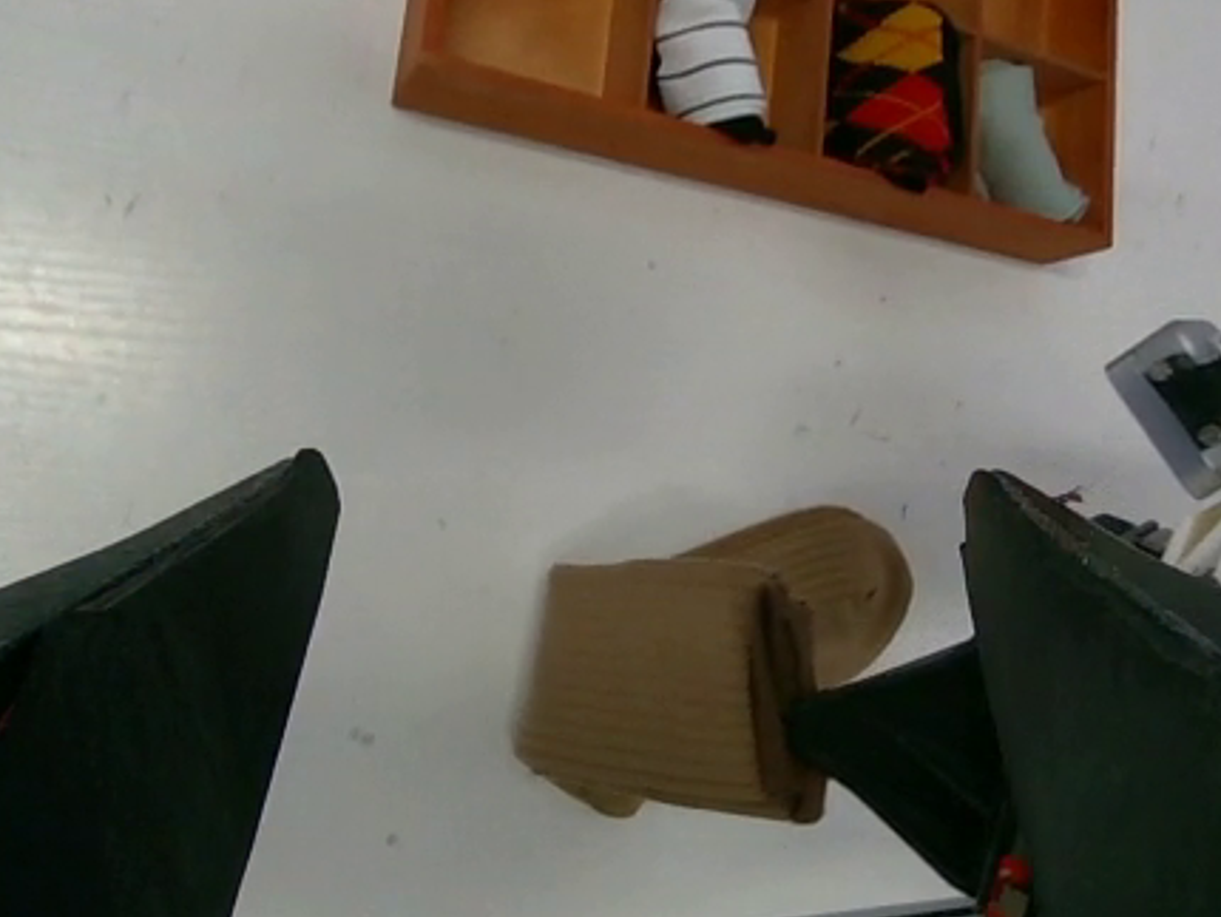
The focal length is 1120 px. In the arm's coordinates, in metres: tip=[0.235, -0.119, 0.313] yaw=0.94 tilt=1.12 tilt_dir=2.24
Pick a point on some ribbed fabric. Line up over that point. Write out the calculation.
Ribbed fabric: at (671, 662)
Going straight down, the gripper lands at: (294, 521)
Error right in the picture ≈ 0.111 m
Error up in the picture ≈ -0.047 m
Picture right, in the arm's axes = (cos(yaw), sin(yaw)) = (cos(0.94), sin(0.94)) = (0.590, 0.808)
Picture up, in the arm's axes = (-sin(yaw), cos(yaw)) = (-0.808, 0.590)
Move = error right × picture right + error up × picture up = 0.111 × (0.590, 0.808) + (-0.047) × (-0.808, 0.590) = (0.103, 0.062) m
Goal = tip + move = (0.235, -0.119) + (0.103, 0.062) = (0.338, -0.057) m
Length of the move = √(0.103² + 0.062²) = 0.120 m
Lined up already (within 0.02 m)? 0.120 ≥ 0.02, so no
